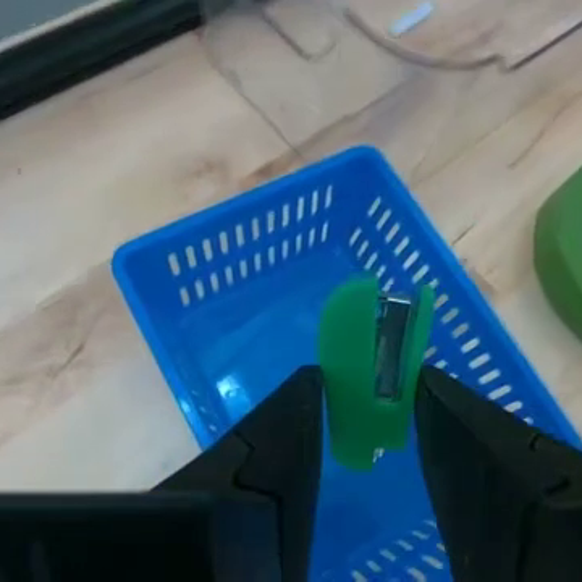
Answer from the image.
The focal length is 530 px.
the small green stapler at (x=367, y=372) grasp width: 1.9 cm
the small green stapler at (x=367, y=372) distance to camera: 9.9 cm
range to the blue basket at (x=286, y=307): 23.7 cm
the small green stapler at (x=367, y=372) tip-to-tip length: 3.5 cm
